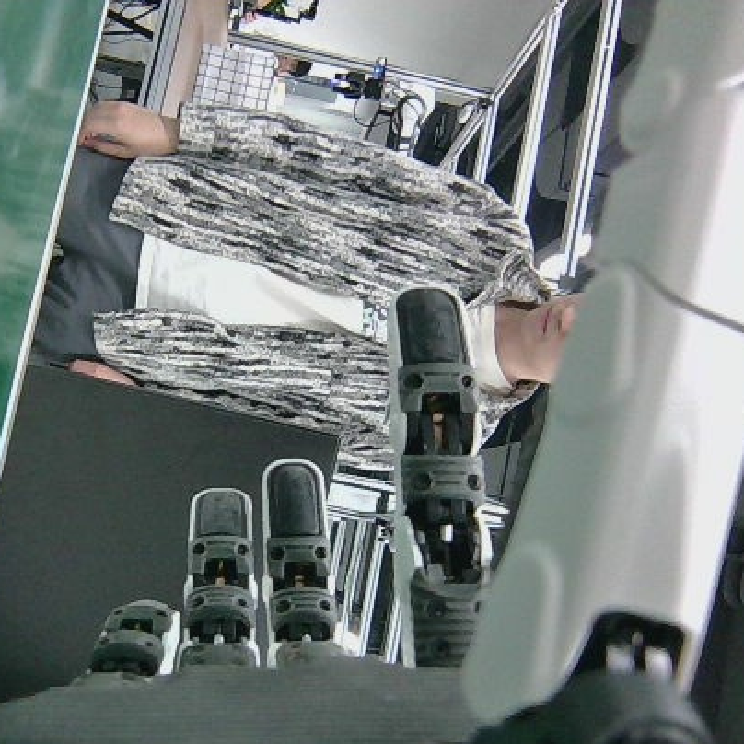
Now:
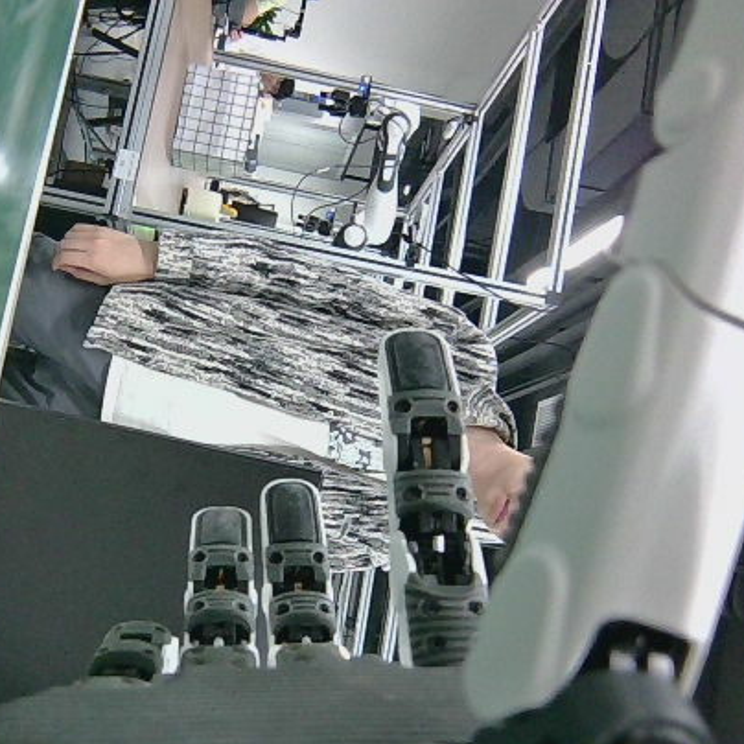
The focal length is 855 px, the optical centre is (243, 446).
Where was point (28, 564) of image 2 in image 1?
[48, 527]
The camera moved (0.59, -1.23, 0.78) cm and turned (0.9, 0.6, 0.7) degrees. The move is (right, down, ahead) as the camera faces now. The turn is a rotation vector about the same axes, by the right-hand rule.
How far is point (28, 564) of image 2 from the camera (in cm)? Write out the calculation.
Match in image 1: (48, 527)
Lens distortion: small
Without the rotation = (48, 527) rotated by (-0.9, -0.6, -0.7) degrees = (39, 543)
Shift in y = 543 - 564 = -21 px
Pixels from centre = 543 - 446 = 97 px
Depth = (focal length × move down - pixels from centre × move ahead) / shift = (855 × (-1.23) - 97 × 0.78) / (-21) = (-1051.65 - 75.66) / (-21) = -1127.31 / (-21) = 53.7 cm
